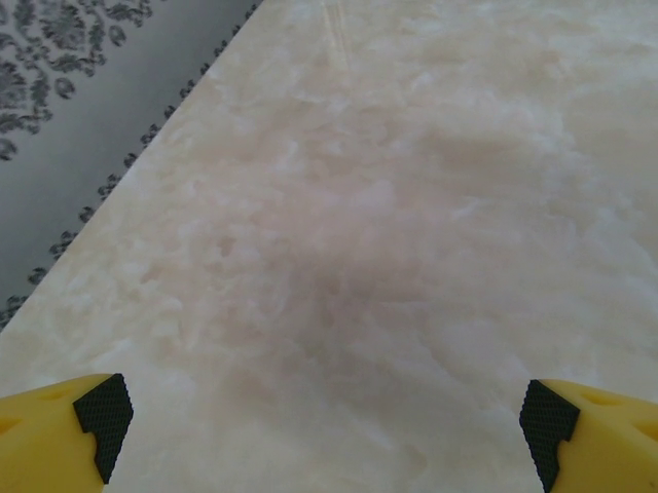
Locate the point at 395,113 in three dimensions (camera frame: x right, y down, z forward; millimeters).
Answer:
(47, -88, 261)

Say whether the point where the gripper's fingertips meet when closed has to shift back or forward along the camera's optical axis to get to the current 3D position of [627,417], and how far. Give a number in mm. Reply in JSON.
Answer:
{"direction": "back", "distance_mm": 22}

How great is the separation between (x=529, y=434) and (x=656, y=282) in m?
0.133

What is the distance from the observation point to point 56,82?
277mm

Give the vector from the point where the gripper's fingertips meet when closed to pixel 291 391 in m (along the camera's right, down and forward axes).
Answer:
(-0.015, 0.032, 0.095)

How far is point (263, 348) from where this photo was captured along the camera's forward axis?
0.664ft

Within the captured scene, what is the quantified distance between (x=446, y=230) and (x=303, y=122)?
5.01 inches

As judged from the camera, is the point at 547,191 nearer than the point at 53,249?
Yes

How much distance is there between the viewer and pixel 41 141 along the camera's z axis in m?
0.279

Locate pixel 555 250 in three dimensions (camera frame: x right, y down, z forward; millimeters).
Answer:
(113, 0, 194)

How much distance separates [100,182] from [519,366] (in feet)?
1.063

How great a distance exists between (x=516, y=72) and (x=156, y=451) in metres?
0.297

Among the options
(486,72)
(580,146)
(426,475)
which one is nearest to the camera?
(426,475)

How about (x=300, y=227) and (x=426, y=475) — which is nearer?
(x=426, y=475)

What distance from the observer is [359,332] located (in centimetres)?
19.6

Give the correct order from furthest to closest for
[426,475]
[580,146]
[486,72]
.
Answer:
[486,72] > [580,146] > [426,475]

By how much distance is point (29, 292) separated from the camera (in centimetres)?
30.7

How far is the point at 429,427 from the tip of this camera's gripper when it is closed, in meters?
0.096

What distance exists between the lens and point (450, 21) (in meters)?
0.293

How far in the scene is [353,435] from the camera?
0.174 m

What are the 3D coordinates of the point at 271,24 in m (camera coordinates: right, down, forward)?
(-0.043, -0.194, 0.345)

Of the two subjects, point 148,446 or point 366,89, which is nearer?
point 148,446

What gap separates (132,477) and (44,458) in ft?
0.469

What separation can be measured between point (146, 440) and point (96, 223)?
0.153m

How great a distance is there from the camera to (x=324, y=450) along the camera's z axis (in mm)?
173

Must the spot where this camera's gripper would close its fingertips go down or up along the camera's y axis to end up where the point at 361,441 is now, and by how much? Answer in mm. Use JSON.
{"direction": "down", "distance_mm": 47}

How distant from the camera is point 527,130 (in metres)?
0.231
